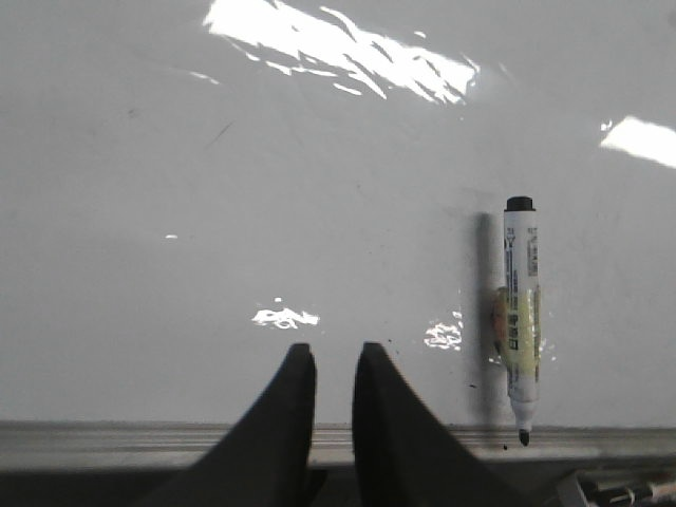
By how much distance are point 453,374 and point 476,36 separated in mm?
184

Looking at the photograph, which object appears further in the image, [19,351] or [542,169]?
[542,169]

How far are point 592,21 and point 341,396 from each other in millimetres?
270

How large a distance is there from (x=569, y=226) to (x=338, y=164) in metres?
0.144

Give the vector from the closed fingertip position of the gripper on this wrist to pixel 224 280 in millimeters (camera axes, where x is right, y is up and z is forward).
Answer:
(-50, 12, 112)

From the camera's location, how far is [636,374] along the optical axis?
31.9 centimetres

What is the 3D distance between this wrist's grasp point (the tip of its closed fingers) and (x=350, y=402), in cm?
14.1

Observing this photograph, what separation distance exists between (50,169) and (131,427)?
0.107 metres

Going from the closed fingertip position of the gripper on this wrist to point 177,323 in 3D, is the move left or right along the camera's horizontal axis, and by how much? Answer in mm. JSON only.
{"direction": "left", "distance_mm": 68}

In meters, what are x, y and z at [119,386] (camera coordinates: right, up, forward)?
(-0.088, -0.062, 0.212)

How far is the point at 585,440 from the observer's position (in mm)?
303

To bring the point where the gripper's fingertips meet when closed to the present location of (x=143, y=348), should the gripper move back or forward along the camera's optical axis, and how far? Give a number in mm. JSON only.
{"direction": "forward", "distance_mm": 99}

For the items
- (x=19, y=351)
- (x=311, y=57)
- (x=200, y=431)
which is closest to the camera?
(x=19, y=351)

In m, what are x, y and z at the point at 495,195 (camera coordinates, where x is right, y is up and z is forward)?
(0.086, 0.020, 0.285)

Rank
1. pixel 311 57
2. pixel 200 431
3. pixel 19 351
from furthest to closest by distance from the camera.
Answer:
1. pixel 311 57
2. pixel 200 431
3. pixel 19 351

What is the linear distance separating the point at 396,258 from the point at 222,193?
3.58 inches

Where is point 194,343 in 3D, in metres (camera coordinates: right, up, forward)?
(-0.061, -0.048, 0.223)

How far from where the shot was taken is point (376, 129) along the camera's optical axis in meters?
0.262

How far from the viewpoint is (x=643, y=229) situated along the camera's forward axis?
32.3 cm

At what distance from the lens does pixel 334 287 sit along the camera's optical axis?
9.75 inches

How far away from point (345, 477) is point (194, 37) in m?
0.211

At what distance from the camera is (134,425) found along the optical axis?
0.700 feet

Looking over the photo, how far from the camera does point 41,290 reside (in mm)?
203

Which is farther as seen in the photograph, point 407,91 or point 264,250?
point 407,91

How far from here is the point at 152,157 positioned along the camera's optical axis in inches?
8.61

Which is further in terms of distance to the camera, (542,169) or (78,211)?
(542,169)

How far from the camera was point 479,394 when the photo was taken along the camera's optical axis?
0.276 metres
